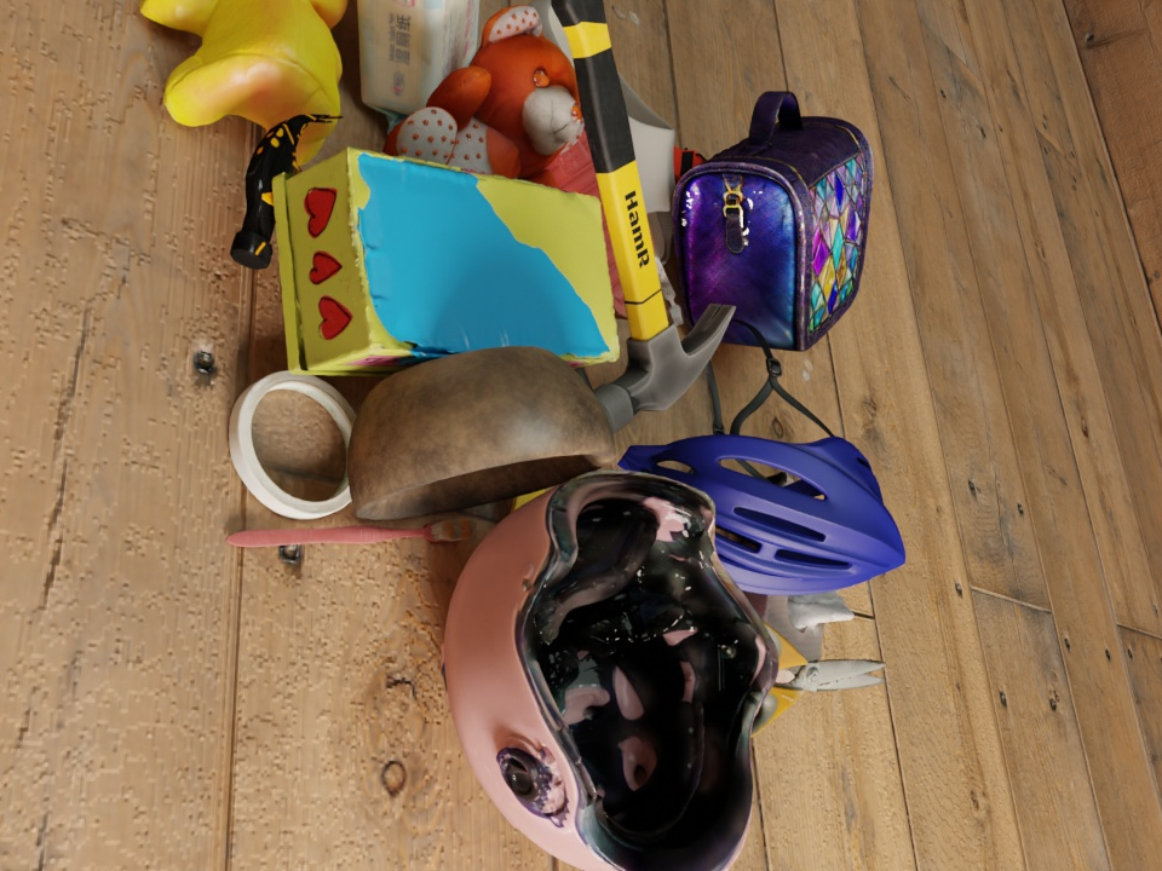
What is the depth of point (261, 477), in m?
0.67
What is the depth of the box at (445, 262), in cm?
69.5
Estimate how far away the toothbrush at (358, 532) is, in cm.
69.3
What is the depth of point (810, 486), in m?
0.84
